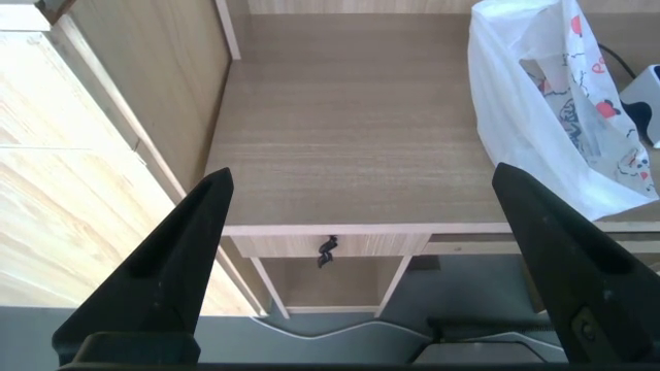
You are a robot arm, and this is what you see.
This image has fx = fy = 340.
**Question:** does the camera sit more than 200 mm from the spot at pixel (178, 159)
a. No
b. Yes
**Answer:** b

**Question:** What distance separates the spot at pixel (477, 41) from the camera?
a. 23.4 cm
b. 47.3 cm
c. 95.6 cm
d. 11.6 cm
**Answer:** b

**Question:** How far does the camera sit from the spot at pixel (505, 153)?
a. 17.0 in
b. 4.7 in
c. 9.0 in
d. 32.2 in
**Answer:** a

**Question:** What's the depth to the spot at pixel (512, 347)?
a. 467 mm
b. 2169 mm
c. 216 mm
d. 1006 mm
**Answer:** d

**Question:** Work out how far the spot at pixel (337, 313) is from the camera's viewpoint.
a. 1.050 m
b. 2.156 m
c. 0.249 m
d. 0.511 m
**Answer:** a

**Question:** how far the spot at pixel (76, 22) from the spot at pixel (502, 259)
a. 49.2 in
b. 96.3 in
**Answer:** a

